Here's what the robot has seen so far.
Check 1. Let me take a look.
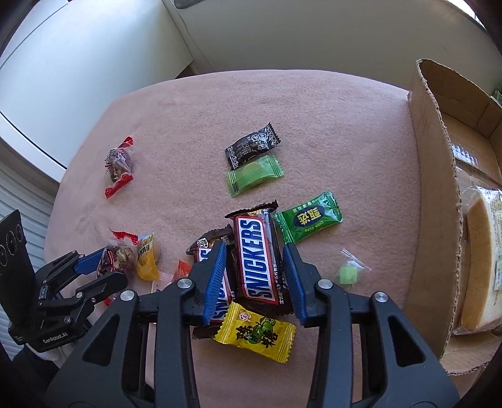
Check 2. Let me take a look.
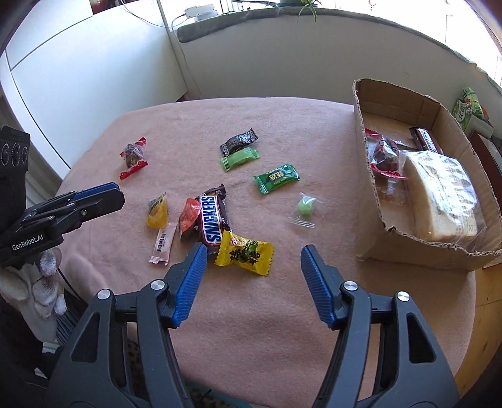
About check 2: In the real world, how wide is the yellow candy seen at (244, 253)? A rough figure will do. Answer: 1 inch
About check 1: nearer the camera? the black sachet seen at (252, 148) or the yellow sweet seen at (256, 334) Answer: The yellow sweet is nearer.
